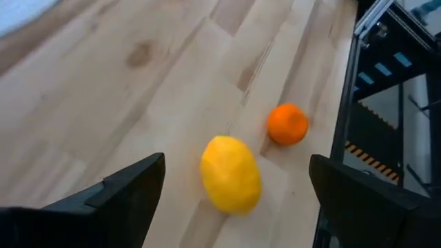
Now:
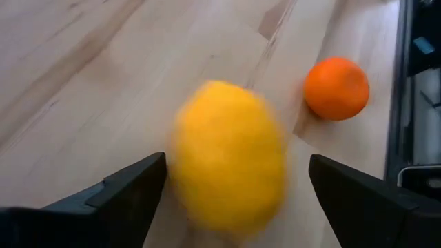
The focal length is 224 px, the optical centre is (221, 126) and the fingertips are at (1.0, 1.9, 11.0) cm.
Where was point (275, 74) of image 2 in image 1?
[248, 116]
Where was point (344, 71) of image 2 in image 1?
[290, 115]
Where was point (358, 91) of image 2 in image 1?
[299, 127]
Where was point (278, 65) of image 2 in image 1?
[251, 109]
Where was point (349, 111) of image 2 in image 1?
[293, 140]
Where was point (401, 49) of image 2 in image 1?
[348, 82]
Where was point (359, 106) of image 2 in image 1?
[300, 136]
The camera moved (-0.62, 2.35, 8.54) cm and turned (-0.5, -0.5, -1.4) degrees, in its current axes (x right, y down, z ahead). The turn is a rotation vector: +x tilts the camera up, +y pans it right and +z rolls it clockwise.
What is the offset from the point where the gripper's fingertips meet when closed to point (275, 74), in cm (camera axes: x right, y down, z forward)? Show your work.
In image 1: (248, 116)
Lens distortion: small
With the camera's turn undone = (248, 116) rotated by (0.5, 0.5, 1.4) degrees = (250, 115)
Shift in y = 115 - 74 = 41 px
Pixels from centre = 115 - 126 = -11 px
Depth = (focal length * move down - pixels from centre * move ahead) / shift = (224 * 2.35 - (-11) * 8.54) / 41 = (526.4 - (-93.94)) / 41 = 620.34 / 41 = 15.1 cm
Right of the camera = (x - centre x) * depth / focal length = (275 - 221) * 15.1 / 224 = 3.6 cm
Down from the camera = (y - centre y) * depth / focal length = (74 - 126) * 15.1 / 224 = -3.5 cm
From the fingertips = (right, down, depth) - fingertips = (3.6, -3.5, 15.1) - (1.0, 1.9, 11.0) = (2.6, -5.4, 4.1) cm
If I closed now, would that point be between the fingertips? no
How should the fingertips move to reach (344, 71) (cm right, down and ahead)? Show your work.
In image 1: (290, 115)
Lens distortion: small
With the camera's turn undone = (290, 115) rotated by (0.5, 0.5, 1.4) degrees = (292, 115)
Shift in x = 292 - 344 = -52 px
Pixels from centre = 292 - 221 = 71 px
Depth = (focal length * move right - pixels from centre * move ahead) / shift = (224 * (-0.62) - 71 * 8.54) / (-52) = (-138.88 - 606.34) / (-52) = -745.22 / (-52) = 14.3 cm
Right of the camera = (x - centre x) * depth / focal length = (344 - 221) * 14.3 / 224 = 7.9 cm
Down from the camera = (y - centre y) * depth / focal length = (71 - 126) * 14.3 / 224 = -3.5 cm
From the fingertips = (right, down, depth) - fingertips = (7.9, -3.5, 14.3) - (1.0, 1.9, 11.0) = (6.9, -5.4, 3.3) cm
If I closed now, would that point be between the fingertips? no
